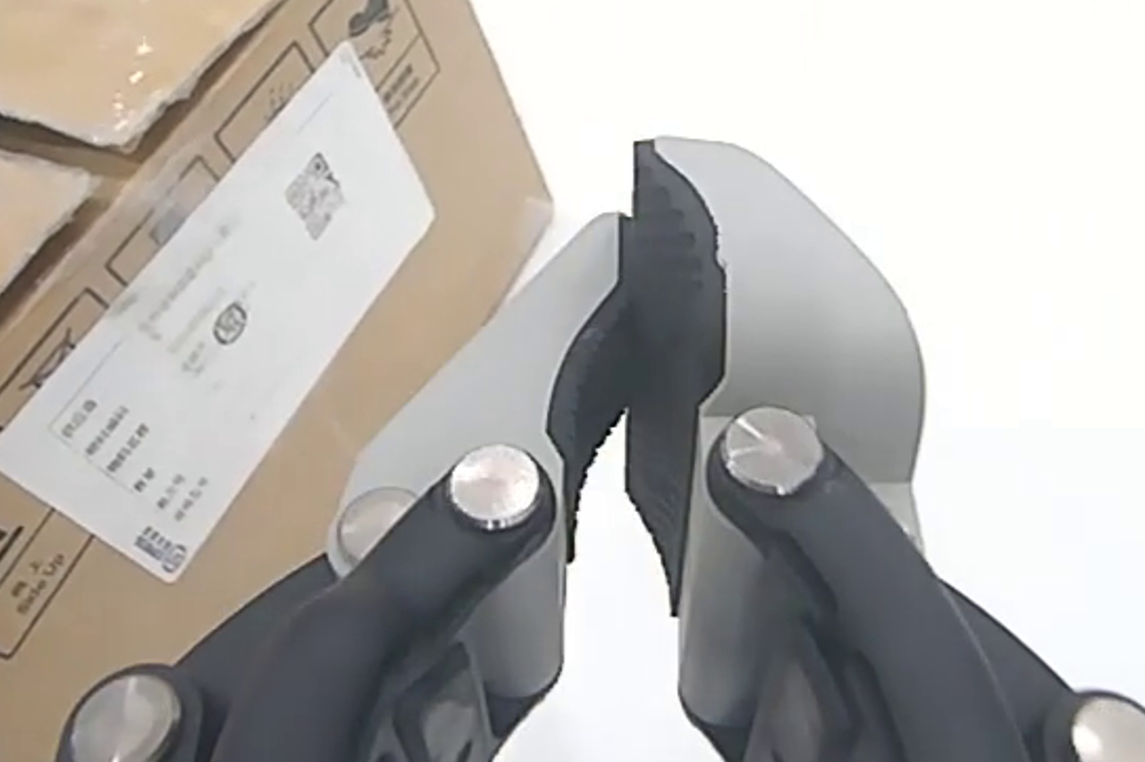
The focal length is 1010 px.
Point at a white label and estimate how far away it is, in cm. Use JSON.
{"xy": [144, 432], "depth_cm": 24.4}
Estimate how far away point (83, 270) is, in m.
0.22
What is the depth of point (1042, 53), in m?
0.39
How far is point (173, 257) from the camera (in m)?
0.24
